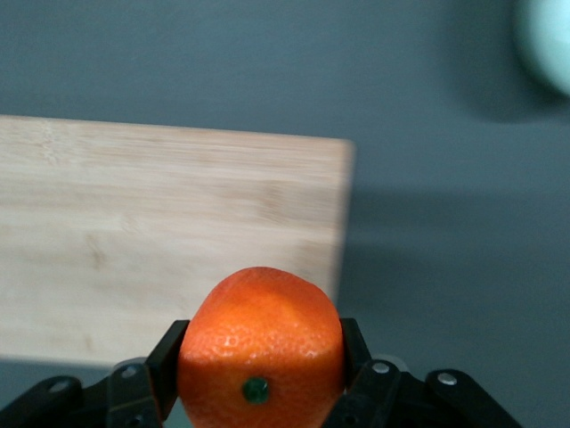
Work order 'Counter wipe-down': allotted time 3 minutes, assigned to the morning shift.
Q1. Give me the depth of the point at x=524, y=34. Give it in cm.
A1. 25.0 cm

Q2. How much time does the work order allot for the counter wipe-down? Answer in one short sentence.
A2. The work order allots 3 minutes.

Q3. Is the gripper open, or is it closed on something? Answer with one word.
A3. Closed

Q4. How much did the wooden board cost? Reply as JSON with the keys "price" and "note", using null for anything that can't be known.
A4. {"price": null, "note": "The photo doesn't show what the board cost."}

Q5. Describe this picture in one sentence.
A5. A black gripper holds an orange citrus fruit near a pale wooden board on a dark blue-grey surface, with part of a blurry pale green object in the top right corner.

